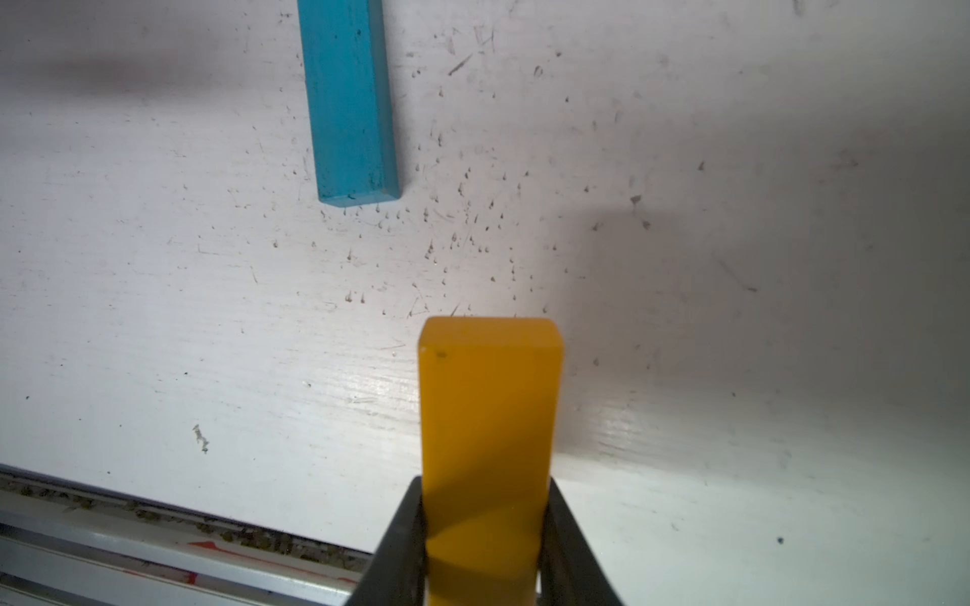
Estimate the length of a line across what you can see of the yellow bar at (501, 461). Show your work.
Physical size ≈ 2.8 cm
Endpoints: (423, 461), (549, 461)
Size in the image = 549 - 423 = 126 px
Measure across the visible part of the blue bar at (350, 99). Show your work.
Physical size ≈ 3.2 cm
Endpoints: (309, 104), (390, 96)
Size in the image = √((390 - 309)² + (104 - 96)²) = 81 px
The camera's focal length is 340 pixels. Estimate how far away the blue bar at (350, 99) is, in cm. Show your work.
Distance = focal length · physical size / size in the image = 340 · 3.2 / 81 = 13.4 cm
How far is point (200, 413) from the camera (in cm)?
17.1
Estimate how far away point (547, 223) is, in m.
0.138
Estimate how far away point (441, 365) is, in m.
0.069
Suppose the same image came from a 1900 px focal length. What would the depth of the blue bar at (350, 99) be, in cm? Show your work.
Distance = focal length · physical size / size in the image = 1900 · 3.2 / 81 = 75.1 cm
